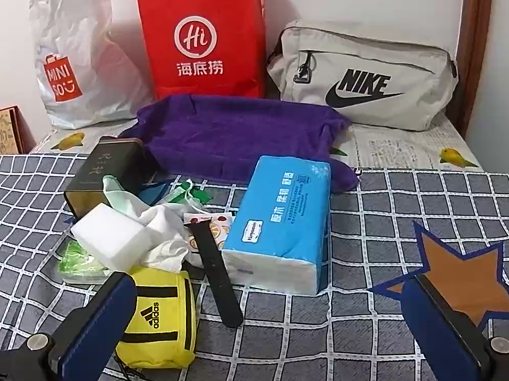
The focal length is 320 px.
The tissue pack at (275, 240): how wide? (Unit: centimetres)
8.9 centimetres.
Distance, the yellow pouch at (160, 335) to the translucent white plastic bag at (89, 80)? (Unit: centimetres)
49.7 centimetres.
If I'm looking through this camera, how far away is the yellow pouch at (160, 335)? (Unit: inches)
9.7 inches.
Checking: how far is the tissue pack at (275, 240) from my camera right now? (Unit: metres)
0.282 metres.
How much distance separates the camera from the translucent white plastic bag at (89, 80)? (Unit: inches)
20.3 inches.
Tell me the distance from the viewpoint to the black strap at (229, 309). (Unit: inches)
11.0 inches.
